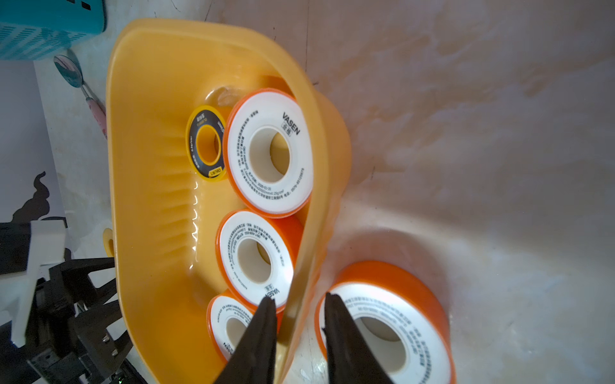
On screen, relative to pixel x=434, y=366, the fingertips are higher.
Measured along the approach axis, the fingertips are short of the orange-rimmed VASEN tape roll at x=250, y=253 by 65 mm.
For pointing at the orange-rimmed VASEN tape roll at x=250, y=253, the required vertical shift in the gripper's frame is down.
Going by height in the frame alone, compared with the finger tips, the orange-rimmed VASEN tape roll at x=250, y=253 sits higher.
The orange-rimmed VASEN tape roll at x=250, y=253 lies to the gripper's left.
